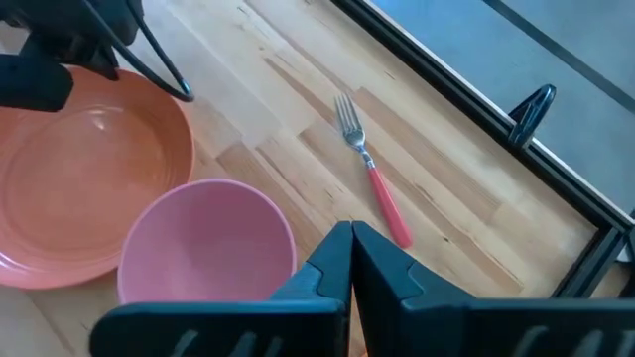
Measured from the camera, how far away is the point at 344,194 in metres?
0.387

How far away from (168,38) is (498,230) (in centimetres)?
49.9

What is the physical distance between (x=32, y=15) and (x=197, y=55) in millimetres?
186

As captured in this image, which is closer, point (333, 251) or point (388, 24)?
point (333, 251)

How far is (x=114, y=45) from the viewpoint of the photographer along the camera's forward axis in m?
0.280

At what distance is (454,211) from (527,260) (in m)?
0.099

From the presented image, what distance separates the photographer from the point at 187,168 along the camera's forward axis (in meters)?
0.355

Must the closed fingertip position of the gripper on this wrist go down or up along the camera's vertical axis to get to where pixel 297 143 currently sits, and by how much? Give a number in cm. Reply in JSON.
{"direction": "up", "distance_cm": 6.4}

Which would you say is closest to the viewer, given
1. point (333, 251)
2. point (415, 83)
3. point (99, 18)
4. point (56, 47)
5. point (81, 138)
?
point (333, 251)

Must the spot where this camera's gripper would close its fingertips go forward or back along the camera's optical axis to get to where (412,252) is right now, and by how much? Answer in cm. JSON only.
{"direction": "forward", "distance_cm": 26.1}

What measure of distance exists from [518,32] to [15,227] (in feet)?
6.872

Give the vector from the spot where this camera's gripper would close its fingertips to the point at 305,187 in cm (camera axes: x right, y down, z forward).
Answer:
(-2.9, -0.9, 27.8)

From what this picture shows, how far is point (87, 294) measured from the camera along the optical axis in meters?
0.336

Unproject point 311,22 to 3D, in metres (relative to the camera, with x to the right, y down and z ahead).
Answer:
(-0.014, -0.228, 0.464)

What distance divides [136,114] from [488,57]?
5.662 ft

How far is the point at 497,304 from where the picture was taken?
0.118 ft

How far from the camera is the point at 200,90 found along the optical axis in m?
0.419

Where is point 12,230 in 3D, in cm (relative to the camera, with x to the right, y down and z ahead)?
(-32.5, 5.3, 33.7)

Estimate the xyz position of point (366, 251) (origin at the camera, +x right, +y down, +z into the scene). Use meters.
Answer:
(0.012, 0.018, 0.083)

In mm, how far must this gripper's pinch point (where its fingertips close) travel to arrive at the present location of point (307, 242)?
264

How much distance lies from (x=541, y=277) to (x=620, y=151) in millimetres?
1626

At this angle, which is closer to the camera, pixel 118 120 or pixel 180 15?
pixel 118 120

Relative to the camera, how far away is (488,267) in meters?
0.371

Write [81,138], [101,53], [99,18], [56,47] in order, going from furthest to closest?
[81,138], [101,53], [56,47], [99,18]

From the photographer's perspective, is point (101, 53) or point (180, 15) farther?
point (180, 15)

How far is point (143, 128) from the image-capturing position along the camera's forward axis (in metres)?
0.389

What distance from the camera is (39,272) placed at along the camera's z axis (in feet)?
1.031
